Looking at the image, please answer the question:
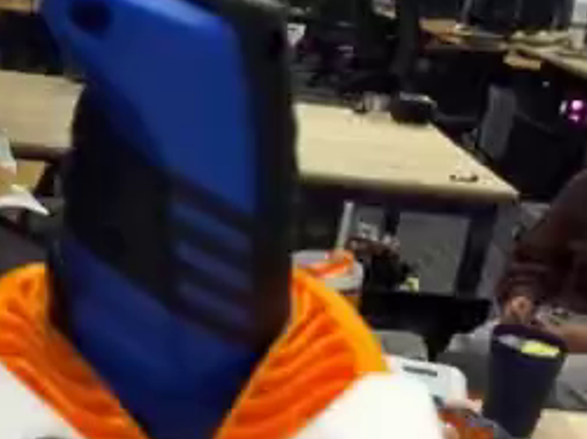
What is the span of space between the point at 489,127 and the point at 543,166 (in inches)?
18.70

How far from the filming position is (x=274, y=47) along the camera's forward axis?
0.521 feet

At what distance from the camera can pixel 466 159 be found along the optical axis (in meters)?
2.637

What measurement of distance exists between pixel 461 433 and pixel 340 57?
16.449 feet

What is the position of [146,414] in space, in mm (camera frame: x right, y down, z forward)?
(-29, 39, 168)

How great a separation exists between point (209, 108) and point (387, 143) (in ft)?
8.419

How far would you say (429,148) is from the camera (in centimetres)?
274.0

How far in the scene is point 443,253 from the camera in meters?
3.776

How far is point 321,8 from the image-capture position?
5.697m

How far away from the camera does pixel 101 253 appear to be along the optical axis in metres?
0.165

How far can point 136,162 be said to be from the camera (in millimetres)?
160

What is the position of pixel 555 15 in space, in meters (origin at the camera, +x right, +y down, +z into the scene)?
(1.570, -1.248, 5.540)

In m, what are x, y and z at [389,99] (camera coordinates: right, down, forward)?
(0.329, -0.426, 3.121)

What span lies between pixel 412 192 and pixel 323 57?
3607mm

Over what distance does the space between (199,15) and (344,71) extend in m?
5.618

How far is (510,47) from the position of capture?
16.078 feet

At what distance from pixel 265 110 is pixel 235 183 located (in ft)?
0.047

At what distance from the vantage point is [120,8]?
15.3cm
